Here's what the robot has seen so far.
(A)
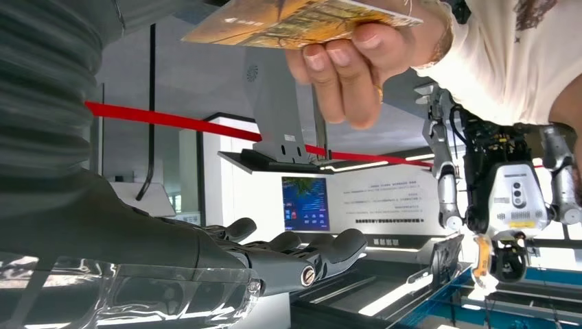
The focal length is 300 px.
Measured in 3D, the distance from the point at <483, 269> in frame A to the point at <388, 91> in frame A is 2.23 meters.
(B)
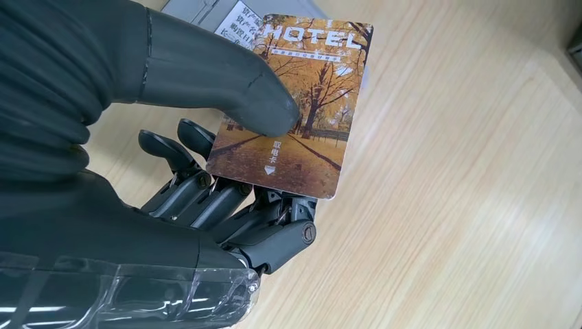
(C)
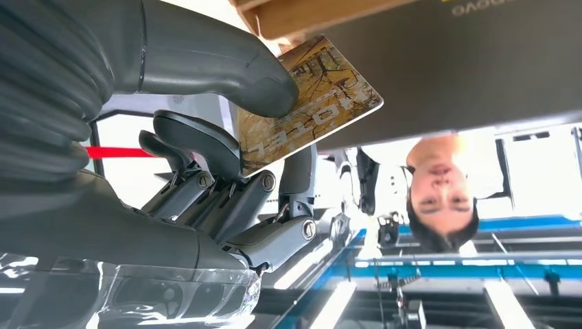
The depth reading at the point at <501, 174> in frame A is 1.53 meters.
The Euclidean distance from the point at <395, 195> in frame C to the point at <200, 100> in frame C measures 1.42 meters.
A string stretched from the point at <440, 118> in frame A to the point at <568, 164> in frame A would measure 0.66 meters.
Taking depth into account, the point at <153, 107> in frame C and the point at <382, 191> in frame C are 2.73 meters apart.
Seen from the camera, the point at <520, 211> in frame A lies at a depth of 1.49 meters.
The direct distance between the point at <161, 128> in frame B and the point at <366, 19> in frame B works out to 0.18 meters.
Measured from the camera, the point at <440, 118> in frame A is 1.75 meters away.
